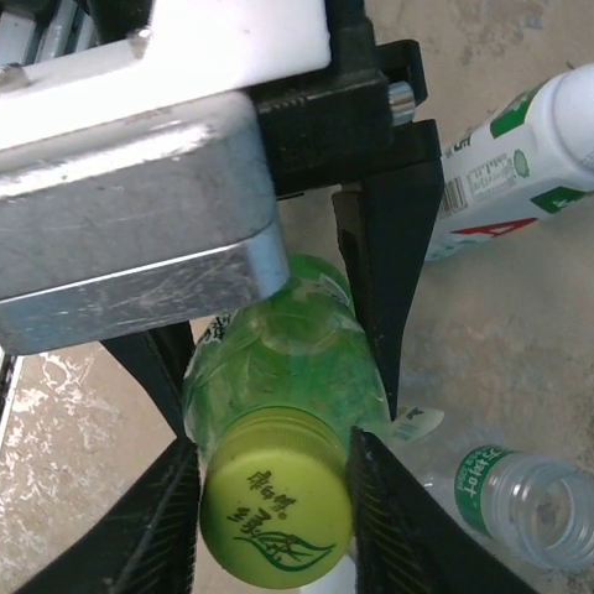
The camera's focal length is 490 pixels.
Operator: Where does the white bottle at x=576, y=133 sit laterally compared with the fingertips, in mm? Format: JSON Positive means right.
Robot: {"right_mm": 121}
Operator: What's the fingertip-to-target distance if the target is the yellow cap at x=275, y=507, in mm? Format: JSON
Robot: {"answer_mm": 10}
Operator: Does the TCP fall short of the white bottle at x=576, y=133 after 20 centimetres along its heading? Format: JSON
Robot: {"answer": false}
